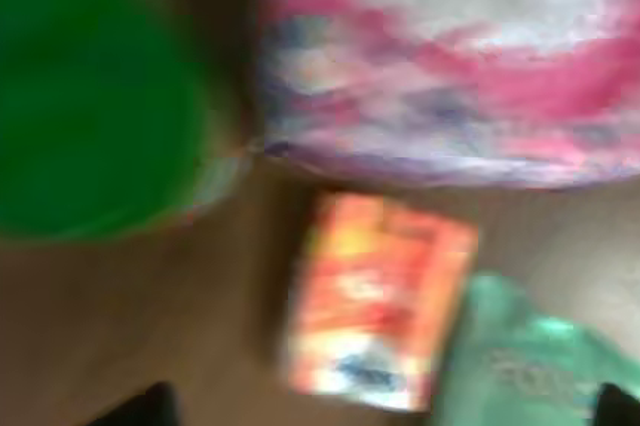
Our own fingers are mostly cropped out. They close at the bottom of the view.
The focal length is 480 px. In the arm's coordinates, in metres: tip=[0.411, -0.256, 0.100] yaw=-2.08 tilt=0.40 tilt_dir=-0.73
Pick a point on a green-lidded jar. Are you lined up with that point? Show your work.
Green-lidded jar: pixel (64, 153)
Where the gripper would land: (357, 316)
Gap right in the image ~ -0.069 m
Gap up in the image ~ 0.052 m
Image right, in the arm's axes = (cos(yaw), sin(yaw)) = (cos(-2.08), sin(-2.08)) = (-0.487, -0.873)
Image up, in the arm's axes = (-sin(yaw), cos(yaw)) = (0.873, -0.487)
Move = gap right * image right + gap up * image up = -0.069 * (-0.487, -0.873) + 0.052 * (0.873, -0.487) = (0.079, 0.035) m
Goal = tip + move = (0.411, -0.256) + (0.079, 0.035) = (0.490, -0.221) m
Distance to move = sqrt(0.079**2 + 0.035**2) = 0.086 m
Lined up (within 0.02 m)? 0.086 >= 0.02, so no
